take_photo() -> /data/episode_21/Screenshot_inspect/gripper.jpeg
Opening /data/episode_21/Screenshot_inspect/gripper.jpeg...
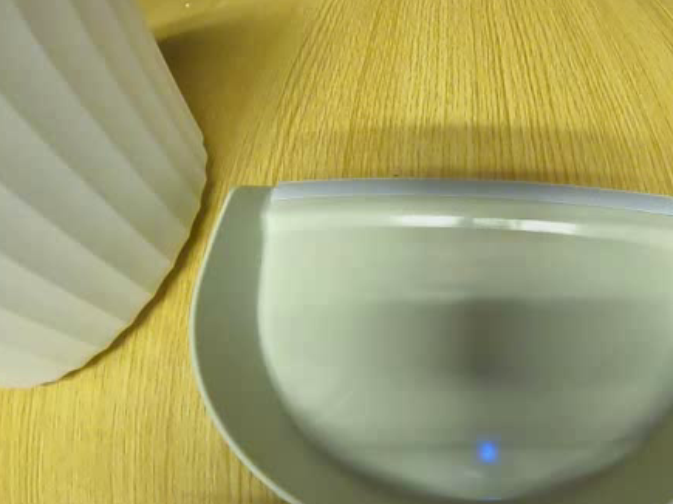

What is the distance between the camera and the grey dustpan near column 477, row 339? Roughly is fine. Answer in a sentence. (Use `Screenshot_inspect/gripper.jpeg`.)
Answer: The grey dustpan near column 477, row 339 has a depth from the camera of 16 centimetres.
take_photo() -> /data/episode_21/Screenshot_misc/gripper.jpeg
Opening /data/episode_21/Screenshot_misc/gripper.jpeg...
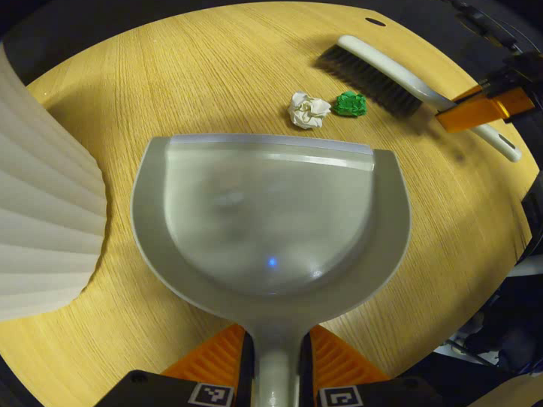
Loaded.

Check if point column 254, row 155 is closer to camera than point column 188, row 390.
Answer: no
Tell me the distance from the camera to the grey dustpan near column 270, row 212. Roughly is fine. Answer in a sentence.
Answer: The picture puts the grey dustpan near column 270, row 212 at a depth of 16 centimetres.
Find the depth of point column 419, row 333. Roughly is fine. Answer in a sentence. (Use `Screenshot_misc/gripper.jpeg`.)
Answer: Looking through the camera, point column 419, row 333 is about 15 centimetres away.
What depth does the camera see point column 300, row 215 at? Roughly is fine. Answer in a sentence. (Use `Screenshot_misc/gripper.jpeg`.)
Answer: In camera coordinates, point column 300, row 215 has a depth of 16 centimetres.
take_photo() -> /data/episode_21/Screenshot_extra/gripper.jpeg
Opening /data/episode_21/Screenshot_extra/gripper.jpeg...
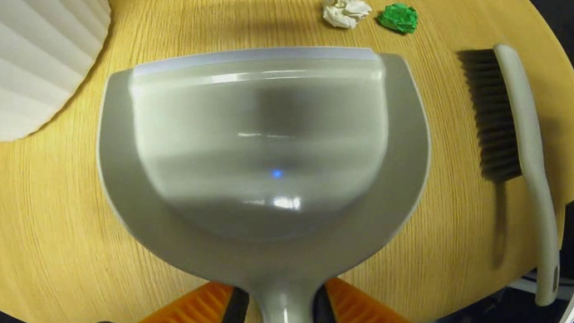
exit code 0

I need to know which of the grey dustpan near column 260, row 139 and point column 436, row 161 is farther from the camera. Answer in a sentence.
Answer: For the grey dustpan near column 260, row 139 versus point column 436, row 161, the deeper object is point column 436, row 161.
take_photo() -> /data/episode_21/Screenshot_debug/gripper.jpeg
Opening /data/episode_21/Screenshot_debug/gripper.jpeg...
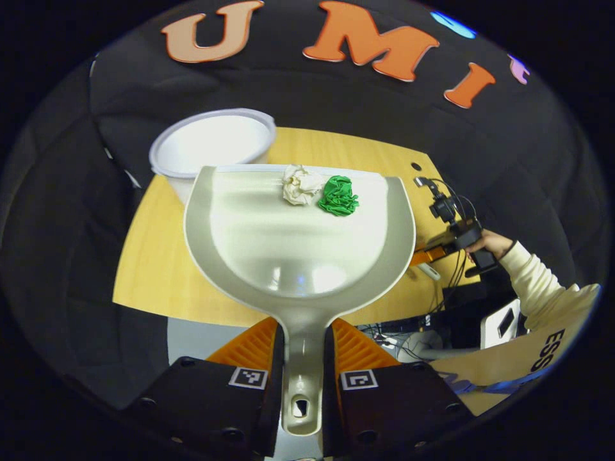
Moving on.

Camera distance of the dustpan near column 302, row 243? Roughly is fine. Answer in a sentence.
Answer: From the lens, the dustpan near column 302, row 243 is about 16 centimetres away.
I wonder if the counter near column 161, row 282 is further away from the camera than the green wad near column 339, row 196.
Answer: yes
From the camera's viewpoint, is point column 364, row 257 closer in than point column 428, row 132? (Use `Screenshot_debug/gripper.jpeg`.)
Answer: yes
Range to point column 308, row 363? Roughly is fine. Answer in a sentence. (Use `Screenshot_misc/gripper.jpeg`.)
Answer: Looking through the camera, point column 308, row 363 is about 8 centimetres away.
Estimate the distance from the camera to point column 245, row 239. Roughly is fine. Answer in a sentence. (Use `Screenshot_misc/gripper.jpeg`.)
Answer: The camera sees point column 245, row 239 at a depth of 15 centimetres.
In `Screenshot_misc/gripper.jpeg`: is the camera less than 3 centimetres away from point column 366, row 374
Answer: no
